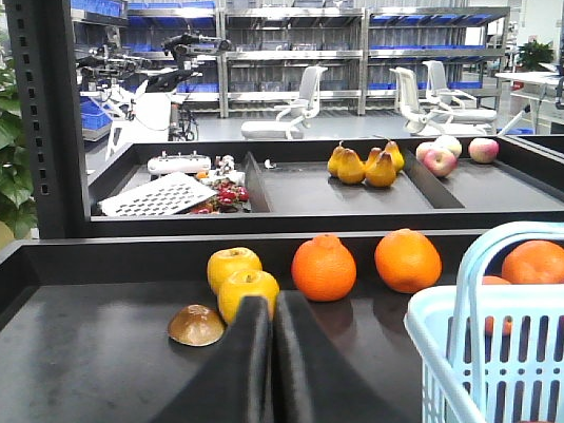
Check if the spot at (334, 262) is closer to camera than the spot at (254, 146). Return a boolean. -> true
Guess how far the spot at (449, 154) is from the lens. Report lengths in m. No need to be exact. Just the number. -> 1.38
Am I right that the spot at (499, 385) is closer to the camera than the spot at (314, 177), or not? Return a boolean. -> true
